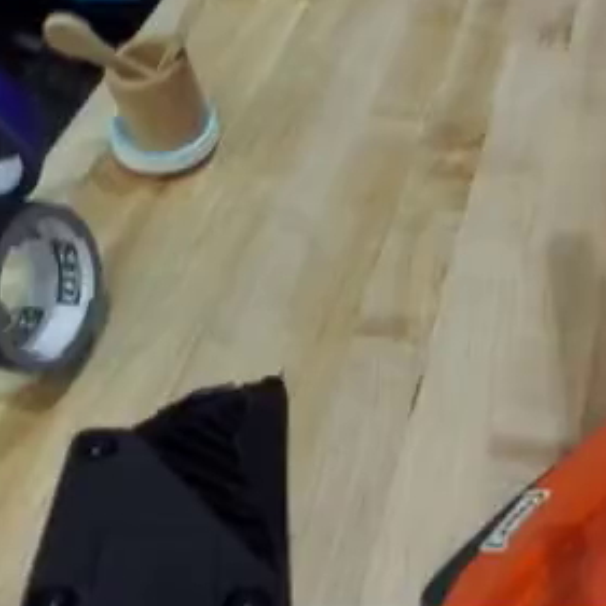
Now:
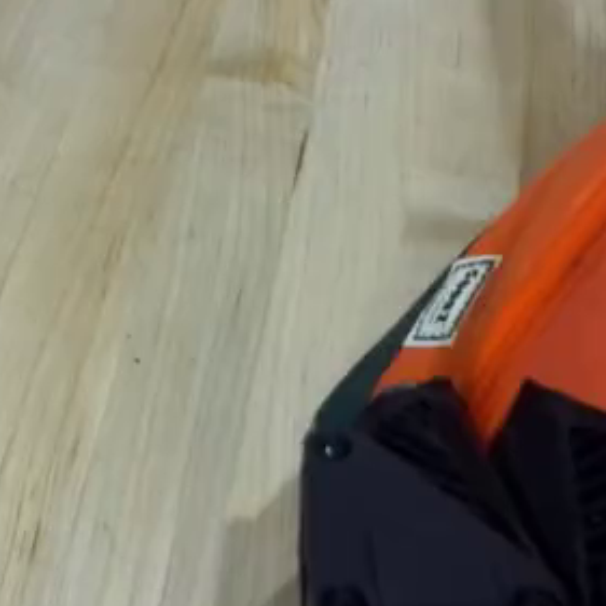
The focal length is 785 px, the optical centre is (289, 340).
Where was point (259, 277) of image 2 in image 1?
[380, 481]
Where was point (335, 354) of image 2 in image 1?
[429, 540]
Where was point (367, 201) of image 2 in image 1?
[462, 428]
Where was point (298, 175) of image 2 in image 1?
[413, 408]
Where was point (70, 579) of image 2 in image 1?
out of view
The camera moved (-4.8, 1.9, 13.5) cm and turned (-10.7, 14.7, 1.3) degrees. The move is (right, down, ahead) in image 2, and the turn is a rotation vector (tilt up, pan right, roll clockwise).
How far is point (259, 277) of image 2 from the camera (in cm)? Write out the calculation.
Same point in image 1: (380, 481)
Lens distortion: small
Corrected for the turn = (380, 481) rotated by (10.7, -14.7, -1.3) degrees = (179, 333)
Parallax in x = 179 - 259 = -80 px
Pixels from centre = 179 - 289 = -110 px
Depth = (focal length · move right - pixels from centre · move ahead) / parallax = (785 · (-4.8) - (-110) · 13.5) / (-80) = (-3768 - (-1485)) / (-80) = -2283 / (-80) = 28.5 cm
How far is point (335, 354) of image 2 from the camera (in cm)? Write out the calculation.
Same point in image 1: (429, 540)
Lens distortion: small
Corrected for the turn = (429, 540) rotated by (10.7, -14.7, -1.3) degrees = (227, 386)
Parallax in x = 227 - 335 = -108 px
Pixels from centre = 227 - 289 = -62 px
Depth = (focal length · move right - pixels from centre · move ahead) / parallax = (785 · (-4.8) - (-62) · 13.5) / (-108) = (-3768 - (-837)) / (-108) = -2931 / (-108) = 27.1 cm
